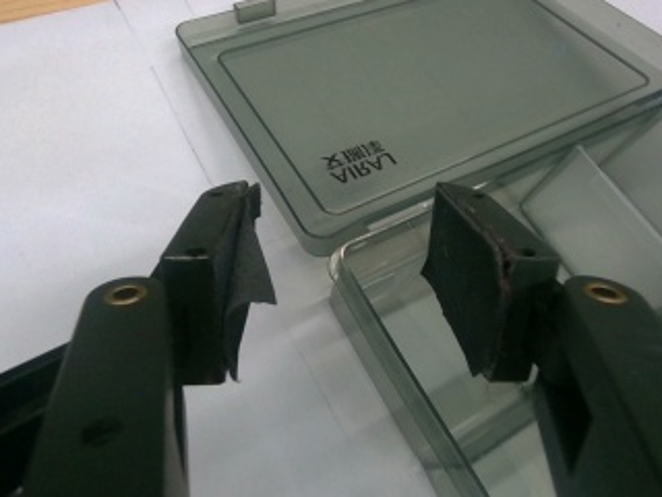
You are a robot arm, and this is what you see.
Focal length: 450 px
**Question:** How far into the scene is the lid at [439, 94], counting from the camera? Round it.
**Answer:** about 22 cm

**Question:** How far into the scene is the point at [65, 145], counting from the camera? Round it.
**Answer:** about 18 cm

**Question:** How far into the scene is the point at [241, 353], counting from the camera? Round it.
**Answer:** about 15 cm

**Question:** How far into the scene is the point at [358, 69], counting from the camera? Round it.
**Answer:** about 22 cm

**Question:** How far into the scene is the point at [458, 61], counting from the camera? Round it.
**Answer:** about 23 cm

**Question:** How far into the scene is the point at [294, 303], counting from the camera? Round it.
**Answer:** about 16 cm

